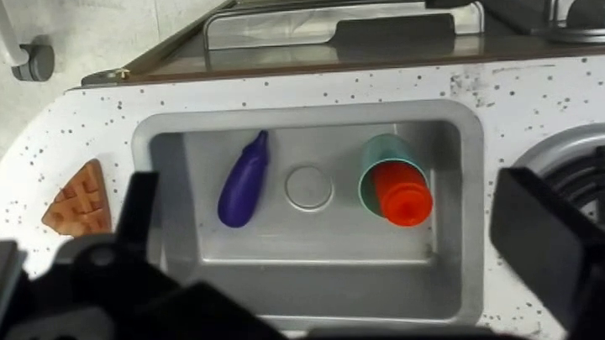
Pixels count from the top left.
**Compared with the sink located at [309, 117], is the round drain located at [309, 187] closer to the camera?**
No

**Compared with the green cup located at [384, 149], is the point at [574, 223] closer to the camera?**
Yes

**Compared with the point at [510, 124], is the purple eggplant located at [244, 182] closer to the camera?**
No

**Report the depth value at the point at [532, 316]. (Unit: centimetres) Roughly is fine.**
48 centimetres

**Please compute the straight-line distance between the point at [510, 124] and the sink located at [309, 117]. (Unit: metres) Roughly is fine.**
0.13 metres

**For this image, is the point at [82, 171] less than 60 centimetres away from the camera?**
Yes

